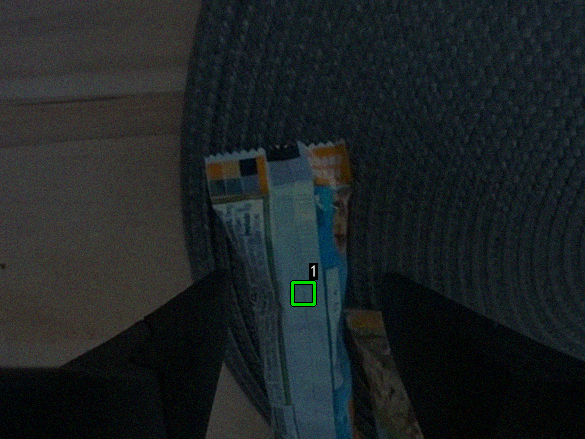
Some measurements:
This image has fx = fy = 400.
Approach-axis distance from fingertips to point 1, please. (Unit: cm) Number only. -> 1.0
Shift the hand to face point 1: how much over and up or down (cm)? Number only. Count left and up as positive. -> (0.2, -0.6)
